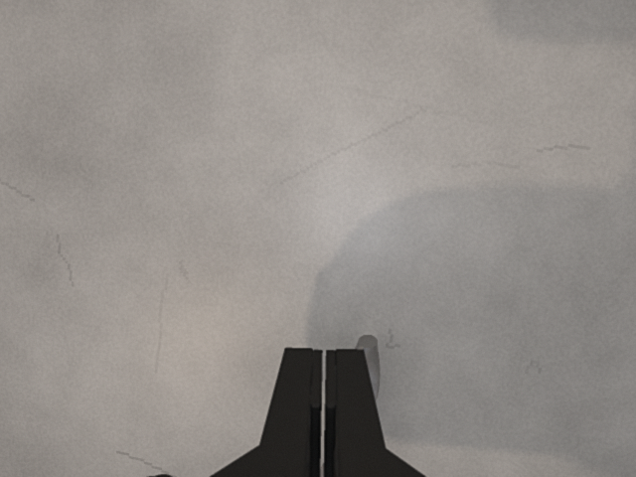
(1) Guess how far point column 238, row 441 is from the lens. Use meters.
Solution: 0.13 m
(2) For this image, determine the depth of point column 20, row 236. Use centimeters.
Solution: 13 cm
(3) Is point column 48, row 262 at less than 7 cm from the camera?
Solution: no
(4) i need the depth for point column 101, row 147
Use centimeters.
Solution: 12 cm
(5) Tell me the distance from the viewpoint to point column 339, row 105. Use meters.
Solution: 0.12 m
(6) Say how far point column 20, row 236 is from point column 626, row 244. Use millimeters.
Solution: 152 mm
